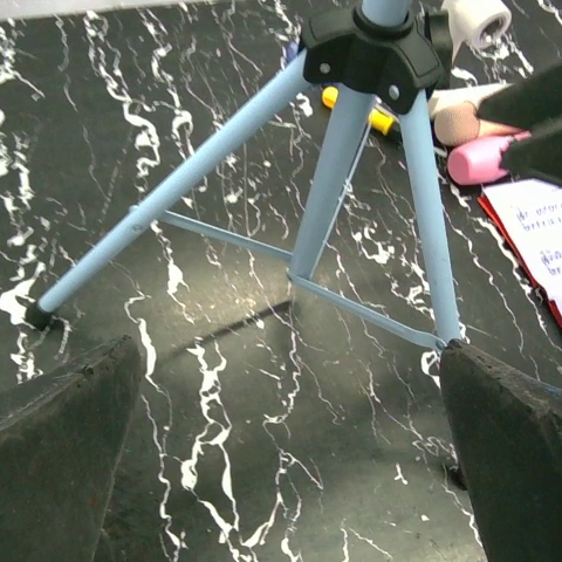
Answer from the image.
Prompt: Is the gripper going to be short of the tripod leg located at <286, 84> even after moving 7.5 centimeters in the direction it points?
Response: yes

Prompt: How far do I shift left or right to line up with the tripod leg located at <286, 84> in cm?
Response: left: 0.2 centimeters

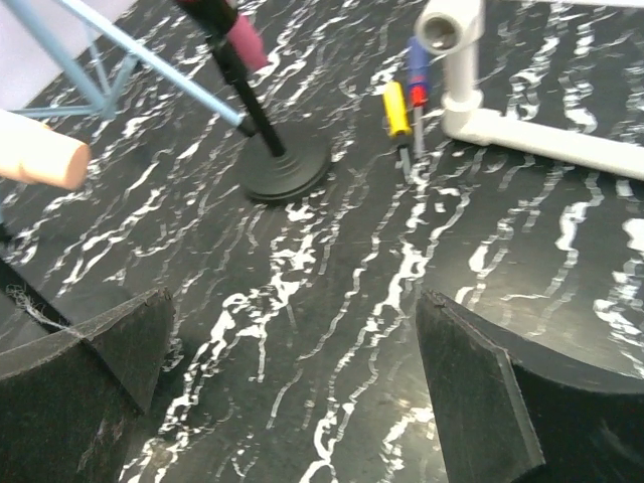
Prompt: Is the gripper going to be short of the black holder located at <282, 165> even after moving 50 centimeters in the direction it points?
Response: no

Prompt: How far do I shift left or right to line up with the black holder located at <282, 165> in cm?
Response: left: 2.2 centimeters

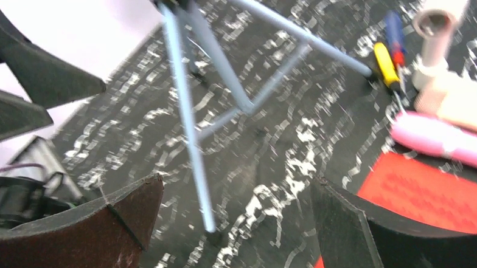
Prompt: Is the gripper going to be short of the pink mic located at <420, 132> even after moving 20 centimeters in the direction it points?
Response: no

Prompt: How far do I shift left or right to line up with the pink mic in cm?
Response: right: 22.3 centimeters

